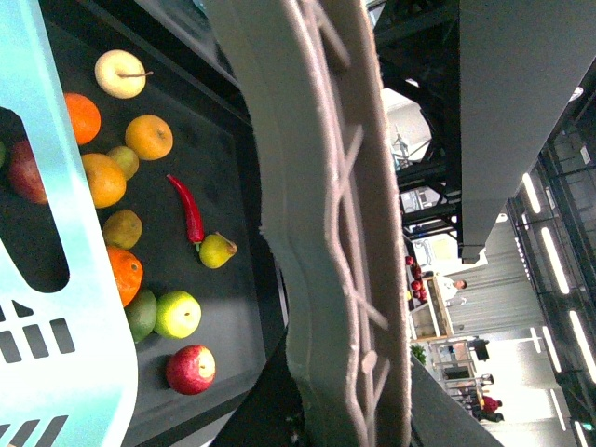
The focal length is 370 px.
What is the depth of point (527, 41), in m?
0.278
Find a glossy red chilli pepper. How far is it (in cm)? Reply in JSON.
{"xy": [190, 210], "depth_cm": 75.7}
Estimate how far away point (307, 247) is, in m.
0.063
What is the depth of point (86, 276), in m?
0.202
